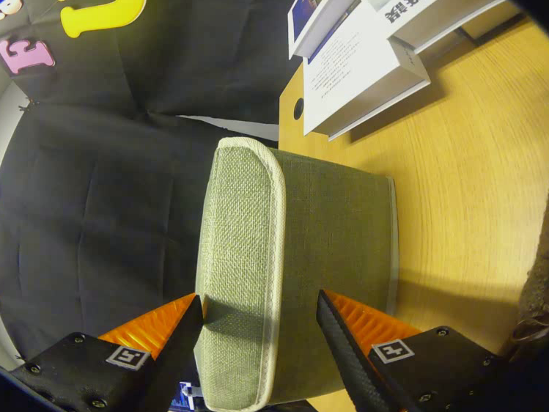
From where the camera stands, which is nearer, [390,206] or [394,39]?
[394,39]

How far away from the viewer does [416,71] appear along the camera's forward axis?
0.134 metres

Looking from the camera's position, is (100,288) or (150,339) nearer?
(150,339)

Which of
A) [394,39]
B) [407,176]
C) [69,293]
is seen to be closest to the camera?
[394,39]

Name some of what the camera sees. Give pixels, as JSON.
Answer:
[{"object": "light wood-grain tabletop", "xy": [484, 168]}]

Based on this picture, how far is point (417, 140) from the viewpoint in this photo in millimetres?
202

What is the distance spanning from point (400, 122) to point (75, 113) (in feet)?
4.343

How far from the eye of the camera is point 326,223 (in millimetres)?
181

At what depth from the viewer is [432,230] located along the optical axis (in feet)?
0.581

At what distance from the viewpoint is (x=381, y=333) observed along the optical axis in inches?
3.38

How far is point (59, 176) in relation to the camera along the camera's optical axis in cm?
76.4

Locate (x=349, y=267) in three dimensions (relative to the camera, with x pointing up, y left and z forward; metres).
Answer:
(-0.058, -0.061, 0.183)

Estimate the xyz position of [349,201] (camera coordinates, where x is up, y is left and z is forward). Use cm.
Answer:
(0.4, -6.4, 19.8)

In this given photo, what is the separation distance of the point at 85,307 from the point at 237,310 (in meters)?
1.075

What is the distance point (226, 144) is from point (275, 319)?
0.424 ft

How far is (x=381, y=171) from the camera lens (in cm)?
25.4

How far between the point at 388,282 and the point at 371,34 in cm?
26.4

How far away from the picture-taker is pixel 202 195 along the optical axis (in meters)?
0.935
